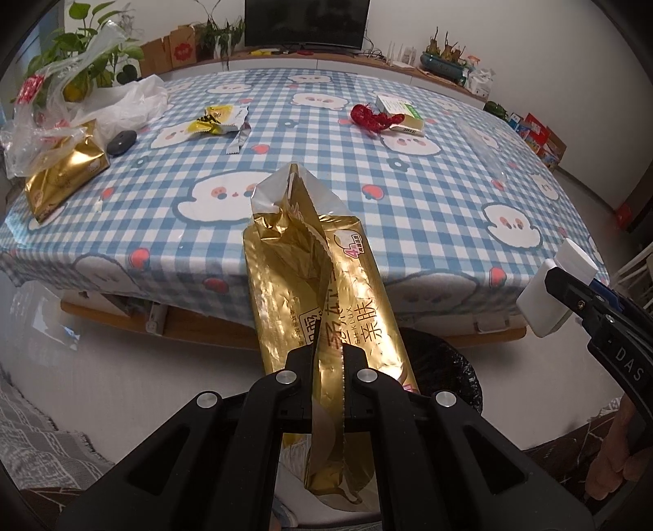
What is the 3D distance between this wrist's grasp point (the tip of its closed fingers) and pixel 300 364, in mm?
42

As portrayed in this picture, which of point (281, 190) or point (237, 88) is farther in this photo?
point (237, 88)

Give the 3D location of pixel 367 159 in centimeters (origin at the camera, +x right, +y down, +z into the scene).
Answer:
(5.2, -13.1, 28.0)

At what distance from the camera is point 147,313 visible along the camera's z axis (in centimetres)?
41.1

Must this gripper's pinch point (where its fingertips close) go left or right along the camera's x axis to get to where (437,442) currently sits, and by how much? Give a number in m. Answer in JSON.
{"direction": "right", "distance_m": 0.033}

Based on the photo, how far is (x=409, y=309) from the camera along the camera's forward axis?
0.819 ft

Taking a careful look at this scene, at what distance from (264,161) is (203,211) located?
93mm

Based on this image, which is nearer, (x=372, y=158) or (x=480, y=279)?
(x=480, y=279)

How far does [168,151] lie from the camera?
0.26 metres

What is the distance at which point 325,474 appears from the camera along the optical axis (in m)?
0.08

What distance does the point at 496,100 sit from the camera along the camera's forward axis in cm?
130.1

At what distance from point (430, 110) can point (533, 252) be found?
0.37 m

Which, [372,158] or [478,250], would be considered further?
[372,158]

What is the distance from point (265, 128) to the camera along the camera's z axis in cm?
30.2

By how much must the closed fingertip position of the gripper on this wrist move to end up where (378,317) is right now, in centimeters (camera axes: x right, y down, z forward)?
(3.1, -0.6, 1.0)

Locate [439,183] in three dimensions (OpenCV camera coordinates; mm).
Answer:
(141, -104, 274)

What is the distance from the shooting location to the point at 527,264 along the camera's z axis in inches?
8.83

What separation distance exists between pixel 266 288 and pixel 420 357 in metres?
0.37

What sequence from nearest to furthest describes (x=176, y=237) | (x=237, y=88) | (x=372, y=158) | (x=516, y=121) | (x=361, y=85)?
1. (x=176, y=237)
2. (x=372, y=158)
3. (x=237, y=88)
4. (x=361, y=85)
5. (x=516, y=121)

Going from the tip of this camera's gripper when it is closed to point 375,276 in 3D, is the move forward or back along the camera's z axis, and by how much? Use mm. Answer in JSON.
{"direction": "forward", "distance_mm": 24}

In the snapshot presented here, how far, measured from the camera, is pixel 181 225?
20.2cm

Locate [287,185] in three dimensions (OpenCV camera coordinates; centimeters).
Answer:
(-2.2, -4.8, 14.0)

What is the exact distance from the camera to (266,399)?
0.07 metres

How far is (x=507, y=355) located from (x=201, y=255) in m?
0.89

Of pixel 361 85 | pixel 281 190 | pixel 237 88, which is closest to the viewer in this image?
pixel 281 190

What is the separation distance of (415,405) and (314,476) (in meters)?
0.05

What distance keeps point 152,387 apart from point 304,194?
66.7 cm
